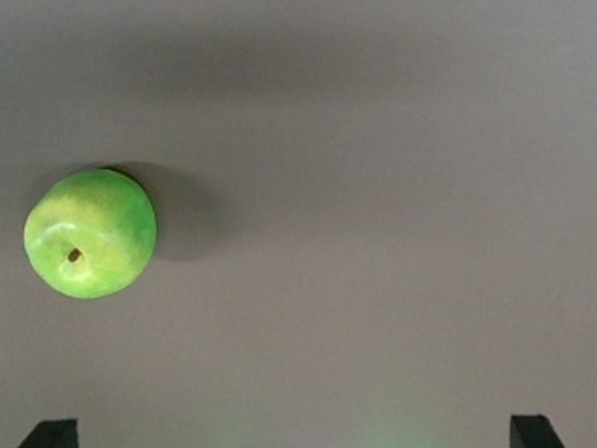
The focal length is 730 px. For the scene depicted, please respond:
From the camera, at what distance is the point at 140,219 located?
19.28 inches

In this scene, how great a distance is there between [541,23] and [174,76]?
22.9cm

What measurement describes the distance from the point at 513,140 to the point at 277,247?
0.18 meters

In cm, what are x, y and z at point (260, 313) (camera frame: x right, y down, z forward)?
(-2.8, 6.7, 56.8)

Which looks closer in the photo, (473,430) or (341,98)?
(341,98)

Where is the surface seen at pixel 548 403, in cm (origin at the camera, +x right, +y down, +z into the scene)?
(19.9, 14.2, 57.8)

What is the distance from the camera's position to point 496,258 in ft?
1.66

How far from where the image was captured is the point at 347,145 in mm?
474

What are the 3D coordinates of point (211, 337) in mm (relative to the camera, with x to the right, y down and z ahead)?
(-68, 89, 591)

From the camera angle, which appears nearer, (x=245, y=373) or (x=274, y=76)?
(x=274, y=76)

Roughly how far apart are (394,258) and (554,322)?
0.425 ft

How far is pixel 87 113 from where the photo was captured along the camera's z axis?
0.49 meters

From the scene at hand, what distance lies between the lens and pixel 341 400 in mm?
609

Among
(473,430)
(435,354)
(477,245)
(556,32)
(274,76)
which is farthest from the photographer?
(473,430)

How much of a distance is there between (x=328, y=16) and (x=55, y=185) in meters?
0.21

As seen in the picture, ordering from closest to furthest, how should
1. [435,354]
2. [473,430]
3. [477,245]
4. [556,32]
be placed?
[556,32]
[477,245]
[435,354]
[473,430]

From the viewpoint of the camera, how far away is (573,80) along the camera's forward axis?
0.42 metres

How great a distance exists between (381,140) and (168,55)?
0.476ft

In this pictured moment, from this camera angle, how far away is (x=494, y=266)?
20.12 inches

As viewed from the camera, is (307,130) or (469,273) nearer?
(307,130)

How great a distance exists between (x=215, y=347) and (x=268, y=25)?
10.81 inches

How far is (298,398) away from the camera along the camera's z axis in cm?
61.5

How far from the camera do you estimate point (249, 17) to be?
434mm
